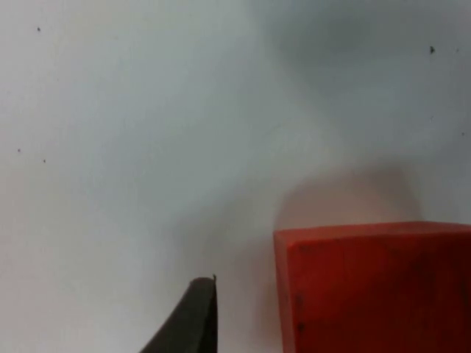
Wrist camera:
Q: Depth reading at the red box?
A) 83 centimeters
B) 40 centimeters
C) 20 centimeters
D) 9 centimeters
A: D)
